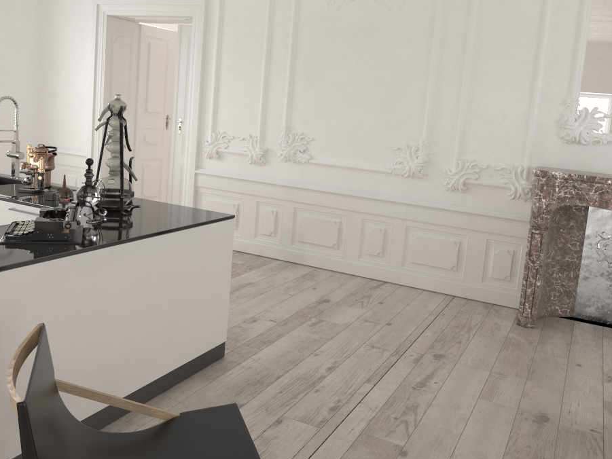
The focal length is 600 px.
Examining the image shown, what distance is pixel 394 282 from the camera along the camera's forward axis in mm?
5633

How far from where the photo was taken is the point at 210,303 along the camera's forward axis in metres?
3.51

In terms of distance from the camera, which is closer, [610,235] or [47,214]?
[47,214]

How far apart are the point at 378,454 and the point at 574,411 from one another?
1.30 metres

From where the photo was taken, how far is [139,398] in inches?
122

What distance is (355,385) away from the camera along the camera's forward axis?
3522 mm

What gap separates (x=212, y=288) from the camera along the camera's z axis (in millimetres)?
3511

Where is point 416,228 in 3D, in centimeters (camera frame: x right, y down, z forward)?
(101, -1, 549)

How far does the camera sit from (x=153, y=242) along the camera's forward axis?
2964 millimetres

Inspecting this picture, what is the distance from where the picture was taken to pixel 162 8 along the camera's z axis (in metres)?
6.37

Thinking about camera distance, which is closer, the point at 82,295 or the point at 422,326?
the point at 82,295

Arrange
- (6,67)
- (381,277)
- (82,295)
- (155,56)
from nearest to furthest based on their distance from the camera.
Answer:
(82,295)
(381,277)
(6,67)
(155,56)

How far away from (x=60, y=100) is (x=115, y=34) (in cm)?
107

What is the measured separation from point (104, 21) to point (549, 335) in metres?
5.66

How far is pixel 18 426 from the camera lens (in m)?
2.43

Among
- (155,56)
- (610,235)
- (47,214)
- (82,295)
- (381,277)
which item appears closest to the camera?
(82,295)

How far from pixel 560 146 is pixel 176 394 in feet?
11.6

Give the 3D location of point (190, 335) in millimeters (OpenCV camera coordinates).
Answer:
(-638, 585, 3389)

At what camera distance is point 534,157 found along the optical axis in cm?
495

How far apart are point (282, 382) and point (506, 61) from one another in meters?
3.25

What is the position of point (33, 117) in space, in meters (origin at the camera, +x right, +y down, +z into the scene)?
(-3.34, -1.38, 7.37)

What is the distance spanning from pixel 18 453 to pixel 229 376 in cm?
125

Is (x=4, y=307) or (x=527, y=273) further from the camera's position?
(x=527, y=273)
